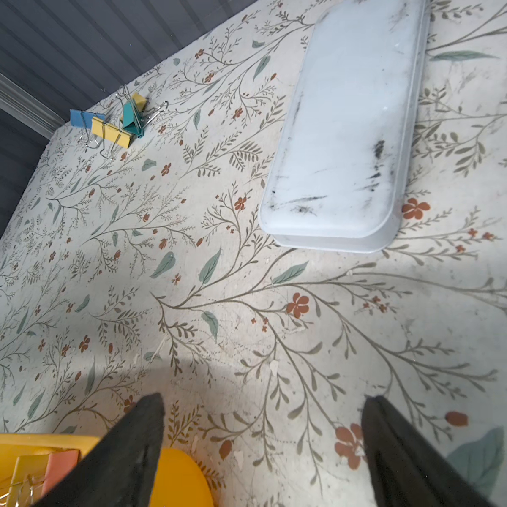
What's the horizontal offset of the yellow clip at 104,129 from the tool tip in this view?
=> left 22.9 cm
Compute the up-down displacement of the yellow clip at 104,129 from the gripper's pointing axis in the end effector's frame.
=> up 4.9 cm
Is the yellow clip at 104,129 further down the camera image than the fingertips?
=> no
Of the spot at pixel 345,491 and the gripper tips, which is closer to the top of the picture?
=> the gripper tips
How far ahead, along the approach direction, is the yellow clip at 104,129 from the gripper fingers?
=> approx. 36.3 cm
